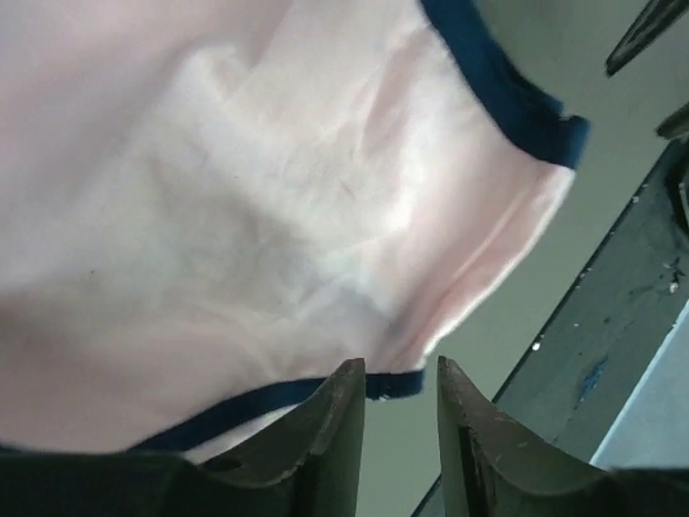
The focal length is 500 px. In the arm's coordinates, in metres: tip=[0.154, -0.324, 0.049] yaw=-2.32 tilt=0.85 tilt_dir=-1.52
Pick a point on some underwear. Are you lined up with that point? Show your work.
Underwear: pixel (234, 191)
Going straight down, the gripper lands at: (353, 347)
Offset right in the picture ≈ -0.038 m
Offset up in the picture ≈ 0.054 m
Picture right, in the arm's axes = (cos(yaw), sin(yaw)) = (cos(-2.32), sin(-2.32)) = (-0.681, -0.732)
Picture up, in the arm's axes = (-sin(yaw), cos(yaw)) = (0.732, -0.681)
Move = offset right * picture right + offset up * picture up = -0.038 * (-0.681, -0.732) + 0.054 * (0.732, -0.681) = (0.065, -0.009) m
New position = tip + move = (0.154, -0.324) + (0.065, -0.009) = (0.219, -0.333) m
Length of the move = sqrt(0.065^2 + (-0.009)^2) = 0.066 m
Lined up (within 0.02 m)? 0.066 >= 0.02, so no
